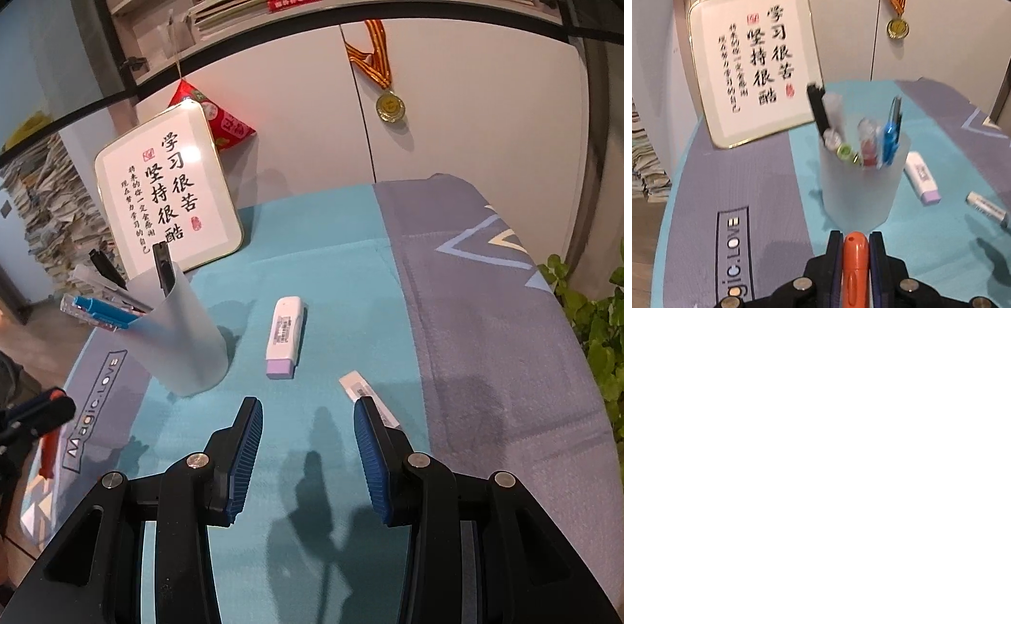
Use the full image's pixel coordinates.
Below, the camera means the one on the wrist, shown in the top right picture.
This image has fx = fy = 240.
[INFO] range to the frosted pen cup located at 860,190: 18.0 centimeters.
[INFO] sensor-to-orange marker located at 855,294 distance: 9.2 centimeters.
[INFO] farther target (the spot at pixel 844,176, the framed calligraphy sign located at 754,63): The framed calligraphy sign located at 754,63.
